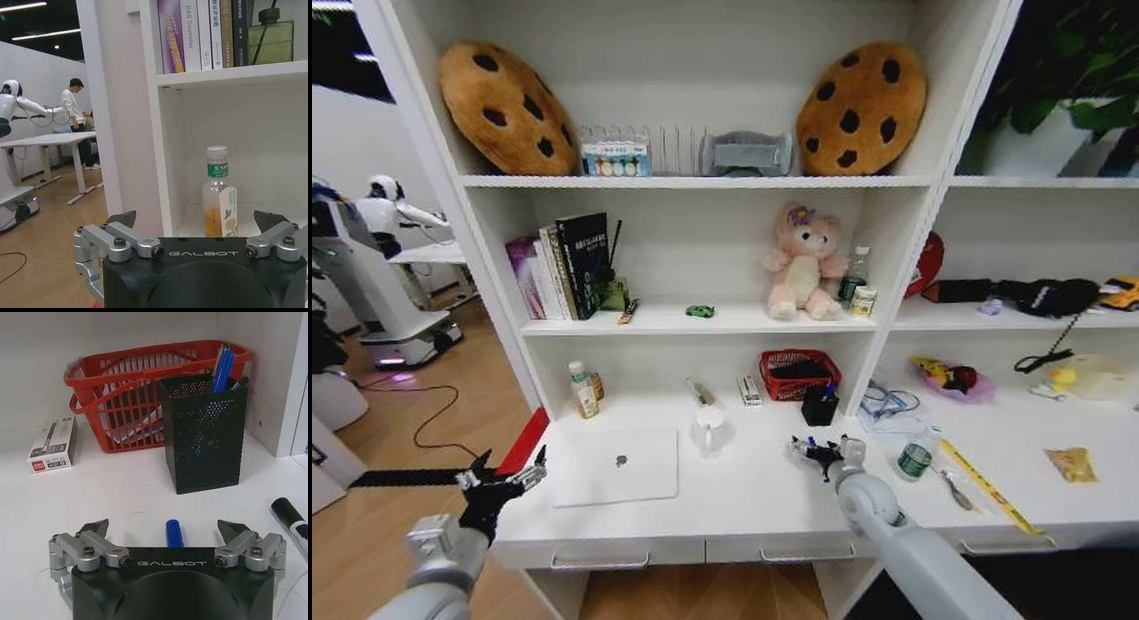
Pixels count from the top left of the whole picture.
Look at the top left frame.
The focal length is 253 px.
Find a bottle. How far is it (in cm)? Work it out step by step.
Pixel: (219, 193)
Endpoints: (202, 191), (236, 191)
Size in pixels = 236 - 202 = 34 px
Real size ≈ 6.7 cm
Distance = focal length · real size / size in pixels = 253 · 6.7 / 34 = 49.9 cm
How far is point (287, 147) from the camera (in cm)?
66.1
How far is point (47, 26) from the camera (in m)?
5.930
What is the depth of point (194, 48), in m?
0.477
